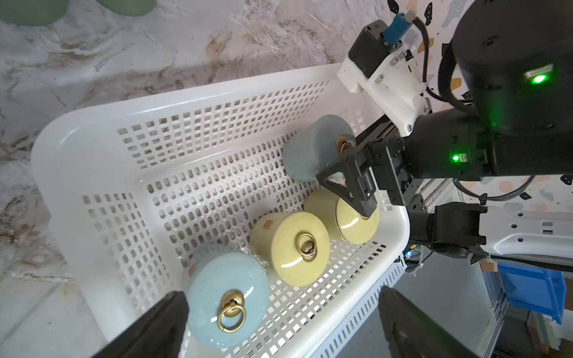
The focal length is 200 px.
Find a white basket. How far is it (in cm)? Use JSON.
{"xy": [160, 173], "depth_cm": 24.3}
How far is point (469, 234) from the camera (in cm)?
33.1
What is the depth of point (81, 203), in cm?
14.2
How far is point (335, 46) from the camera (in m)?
0.417
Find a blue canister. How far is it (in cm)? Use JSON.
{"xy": [315, 147], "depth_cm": 24.8}
